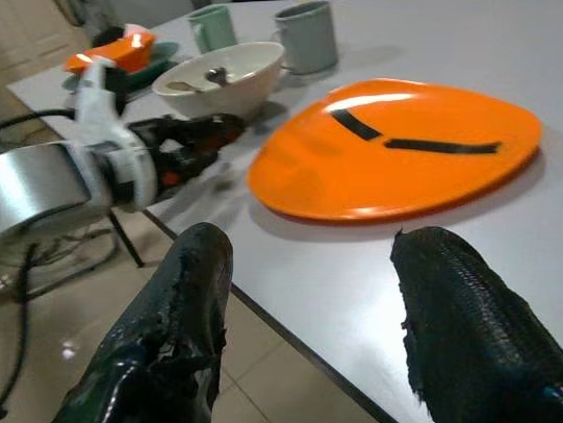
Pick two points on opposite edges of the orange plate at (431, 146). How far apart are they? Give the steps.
Actual span ≈ 22.3 cm
Edges: (258, 154), (538, 142)
Span in the image = sqrt((538 - 258)^2 + (154 - 142)^2) = 280 px
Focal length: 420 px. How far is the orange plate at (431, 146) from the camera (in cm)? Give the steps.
Distance = focal length * actual span / span in the image = 420 * 22.3 / 280 = 33.5 cm
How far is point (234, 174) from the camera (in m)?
0.39
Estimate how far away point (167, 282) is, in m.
0.07
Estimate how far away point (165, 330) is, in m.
0.06
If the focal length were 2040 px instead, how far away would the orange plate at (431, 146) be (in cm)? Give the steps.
Distance = focal length * actual span / span in the image = 2040 * 22.3 / 280 = 162.5 cm
